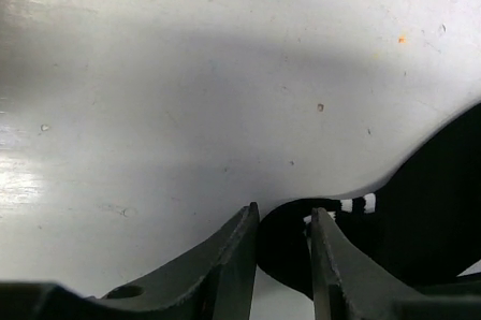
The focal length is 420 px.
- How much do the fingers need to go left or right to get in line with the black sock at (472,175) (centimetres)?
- right: 8.6 cm
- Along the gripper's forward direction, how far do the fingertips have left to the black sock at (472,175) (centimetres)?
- 4.0 cm
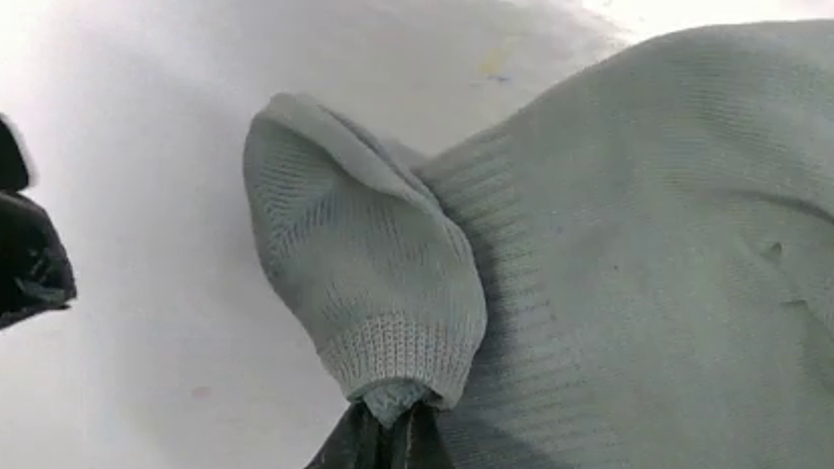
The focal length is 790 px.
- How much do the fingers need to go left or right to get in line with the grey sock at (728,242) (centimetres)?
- right: 5.5 cm
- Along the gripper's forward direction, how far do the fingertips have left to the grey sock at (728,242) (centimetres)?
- 1.1 cm
